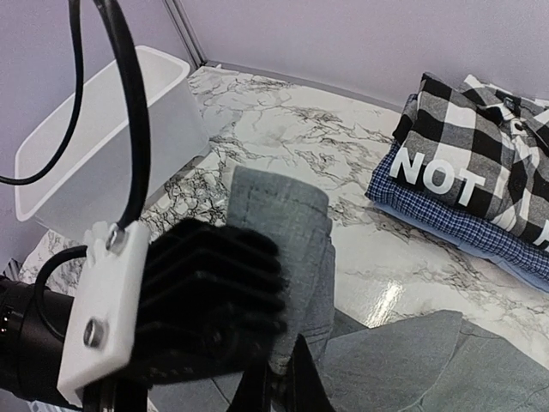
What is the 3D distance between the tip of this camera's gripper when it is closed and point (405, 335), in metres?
0.27

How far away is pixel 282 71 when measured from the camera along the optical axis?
1.990 feet

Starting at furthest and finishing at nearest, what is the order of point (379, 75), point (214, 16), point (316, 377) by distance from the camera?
point (214, 16), point (379, 75), point (316, 377)

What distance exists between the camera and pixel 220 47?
66.8 cm

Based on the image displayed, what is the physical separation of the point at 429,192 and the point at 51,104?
71.0cm

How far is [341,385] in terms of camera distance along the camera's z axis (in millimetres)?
276

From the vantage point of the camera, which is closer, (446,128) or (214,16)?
(446,128)

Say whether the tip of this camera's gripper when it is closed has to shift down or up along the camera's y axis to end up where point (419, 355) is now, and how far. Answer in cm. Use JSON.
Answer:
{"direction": "down", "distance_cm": 11.8}

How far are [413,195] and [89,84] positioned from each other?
60.4 centimetres

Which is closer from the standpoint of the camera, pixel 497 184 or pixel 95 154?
pixel 497 184

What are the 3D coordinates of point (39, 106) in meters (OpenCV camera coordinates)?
(-0.486, -0.208, 0.478)

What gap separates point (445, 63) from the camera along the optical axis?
1.168 feet

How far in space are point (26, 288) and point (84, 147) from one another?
21.50 inches

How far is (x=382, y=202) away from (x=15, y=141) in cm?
69.7

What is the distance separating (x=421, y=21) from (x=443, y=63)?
7.4 cm

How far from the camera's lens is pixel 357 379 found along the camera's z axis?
0.28 m

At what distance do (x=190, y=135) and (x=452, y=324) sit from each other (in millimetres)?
460

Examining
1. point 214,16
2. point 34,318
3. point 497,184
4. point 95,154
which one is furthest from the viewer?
point 214,16

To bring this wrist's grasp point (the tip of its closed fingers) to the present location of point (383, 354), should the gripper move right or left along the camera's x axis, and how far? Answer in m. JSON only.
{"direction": "right", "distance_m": 0.128}

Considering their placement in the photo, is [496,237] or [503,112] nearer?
[496,237]

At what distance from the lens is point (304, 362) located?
0.249 ft

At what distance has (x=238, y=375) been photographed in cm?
31.0

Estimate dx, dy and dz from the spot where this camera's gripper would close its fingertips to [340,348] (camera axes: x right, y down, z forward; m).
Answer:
(0.082, 0.113, 0.207)

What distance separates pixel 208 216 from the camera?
1.474 ft

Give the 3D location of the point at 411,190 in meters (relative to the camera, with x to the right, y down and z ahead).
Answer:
(0.161, -0.015, 0.304)

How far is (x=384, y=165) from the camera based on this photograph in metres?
0.33

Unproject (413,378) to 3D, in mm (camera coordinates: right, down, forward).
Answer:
(160, 191, 258)
